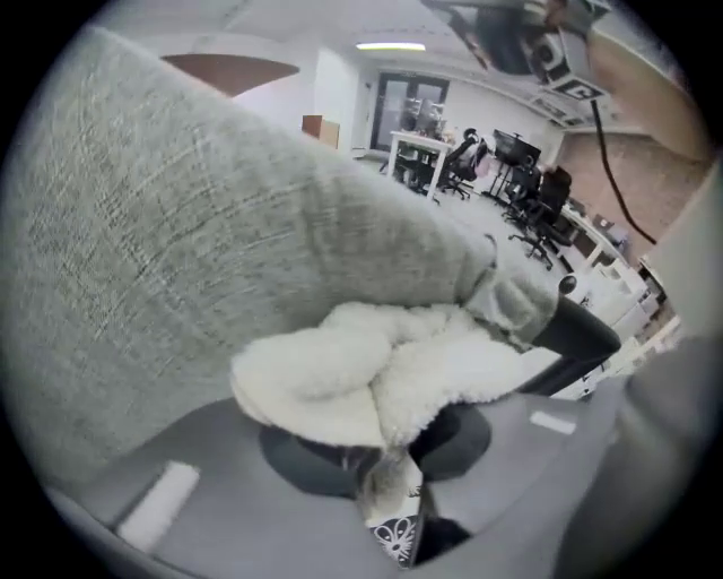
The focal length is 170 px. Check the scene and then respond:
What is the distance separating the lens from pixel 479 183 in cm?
338.9

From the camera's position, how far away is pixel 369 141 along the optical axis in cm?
422.0

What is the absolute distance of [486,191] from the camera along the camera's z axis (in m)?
3.466

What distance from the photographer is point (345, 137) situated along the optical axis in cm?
316.6

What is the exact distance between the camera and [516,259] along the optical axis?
1.495m
